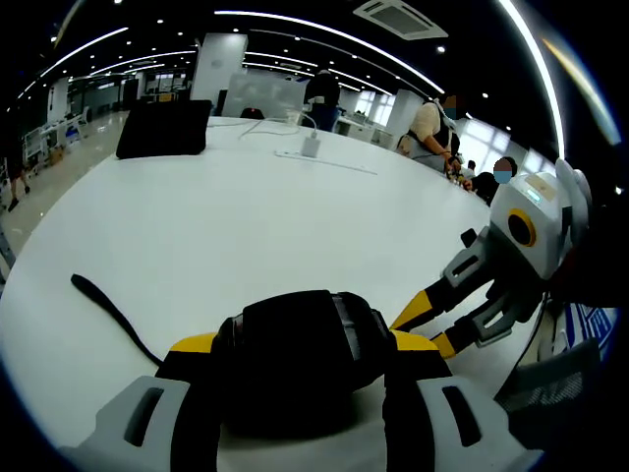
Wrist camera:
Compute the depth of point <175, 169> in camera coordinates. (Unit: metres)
0.314 metres
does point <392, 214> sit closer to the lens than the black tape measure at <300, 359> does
No
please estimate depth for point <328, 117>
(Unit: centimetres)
249.1 centimetres
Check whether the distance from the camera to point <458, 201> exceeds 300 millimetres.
Yes
